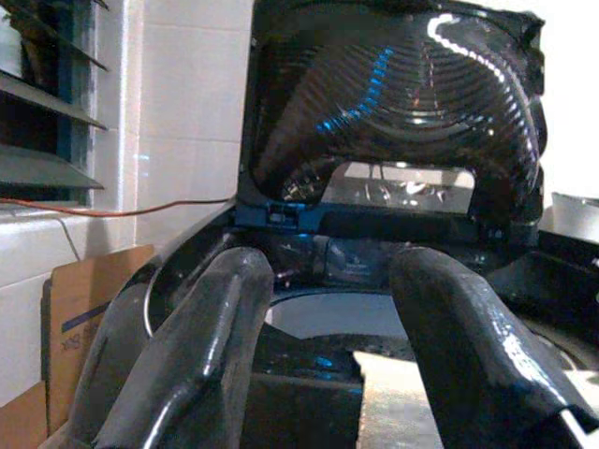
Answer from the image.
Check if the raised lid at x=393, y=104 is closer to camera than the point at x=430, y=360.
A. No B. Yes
A. No
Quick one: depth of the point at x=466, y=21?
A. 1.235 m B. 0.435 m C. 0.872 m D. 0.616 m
D. 0.616 m
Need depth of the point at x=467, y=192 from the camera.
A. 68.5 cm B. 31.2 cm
A. 68.5 cm
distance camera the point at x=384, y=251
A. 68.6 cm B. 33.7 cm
A. 68.6 cm
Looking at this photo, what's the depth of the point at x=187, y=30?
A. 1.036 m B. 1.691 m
A. 1.036 m
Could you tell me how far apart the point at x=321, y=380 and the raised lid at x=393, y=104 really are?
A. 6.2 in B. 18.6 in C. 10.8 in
B. 18.6 in
